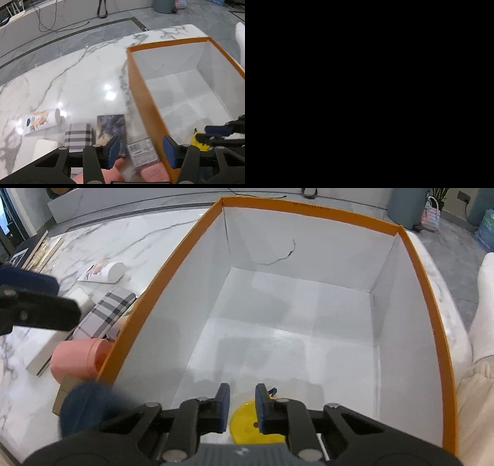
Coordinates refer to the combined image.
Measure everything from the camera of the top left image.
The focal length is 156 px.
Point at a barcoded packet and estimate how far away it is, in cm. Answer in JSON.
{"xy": [142, 152], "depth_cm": 24.8}
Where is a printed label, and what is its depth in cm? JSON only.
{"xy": [42, 122], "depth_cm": 29.4}
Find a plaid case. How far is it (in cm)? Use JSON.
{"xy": [78, 137], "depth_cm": 28.4}
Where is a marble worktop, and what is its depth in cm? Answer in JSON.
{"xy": [61, 79], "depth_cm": 39.5}
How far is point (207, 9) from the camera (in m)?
1.70
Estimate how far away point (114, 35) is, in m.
1.22
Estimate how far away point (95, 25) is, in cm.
132.0
